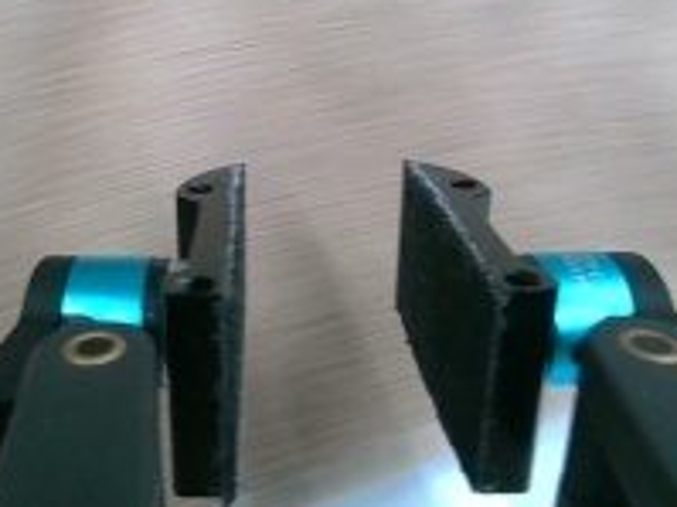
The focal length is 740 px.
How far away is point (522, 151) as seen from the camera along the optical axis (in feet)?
0.544

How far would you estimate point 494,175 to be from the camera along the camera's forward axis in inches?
6.43

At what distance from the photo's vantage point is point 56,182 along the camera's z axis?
161mm

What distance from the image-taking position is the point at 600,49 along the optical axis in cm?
17.7

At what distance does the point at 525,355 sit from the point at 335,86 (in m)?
0.104

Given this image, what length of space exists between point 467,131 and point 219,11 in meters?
0.067

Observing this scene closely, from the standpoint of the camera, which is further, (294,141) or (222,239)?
(294,141)

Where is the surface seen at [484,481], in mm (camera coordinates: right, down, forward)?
(16, 25, 87)

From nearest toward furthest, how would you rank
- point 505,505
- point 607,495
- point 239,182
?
point 607,495
point 239,182
point 505,505

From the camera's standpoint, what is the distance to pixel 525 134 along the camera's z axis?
0.550ft

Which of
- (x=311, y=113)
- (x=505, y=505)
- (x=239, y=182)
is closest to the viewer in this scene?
(x=239, y=182)

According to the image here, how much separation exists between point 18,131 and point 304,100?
2.68 inches

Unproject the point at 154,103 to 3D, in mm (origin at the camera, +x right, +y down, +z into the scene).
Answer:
(-44, -35, 169)

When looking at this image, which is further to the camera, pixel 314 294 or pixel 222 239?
pixel 314 294

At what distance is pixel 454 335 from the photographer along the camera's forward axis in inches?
3.61

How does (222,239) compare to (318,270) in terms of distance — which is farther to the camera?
(318,270)

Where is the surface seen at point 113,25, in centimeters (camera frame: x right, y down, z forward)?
(-5.7, -5.8, 17.8)

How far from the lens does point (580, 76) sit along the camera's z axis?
0.570 feet

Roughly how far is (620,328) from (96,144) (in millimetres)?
125

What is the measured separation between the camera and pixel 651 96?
0.172 metres

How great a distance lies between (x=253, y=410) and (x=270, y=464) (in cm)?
1.0

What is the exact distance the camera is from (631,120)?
17.0cm

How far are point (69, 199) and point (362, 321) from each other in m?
0.070
